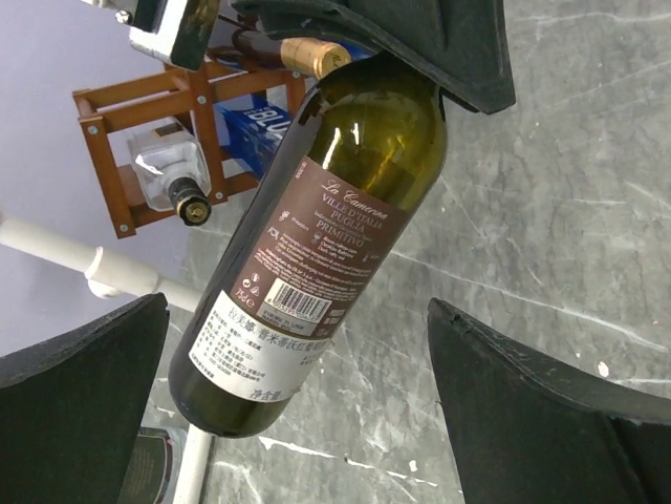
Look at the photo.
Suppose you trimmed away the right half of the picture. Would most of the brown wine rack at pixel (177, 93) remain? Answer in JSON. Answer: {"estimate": "yes"}
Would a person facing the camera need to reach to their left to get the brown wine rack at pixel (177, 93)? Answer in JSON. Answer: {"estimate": "no"}
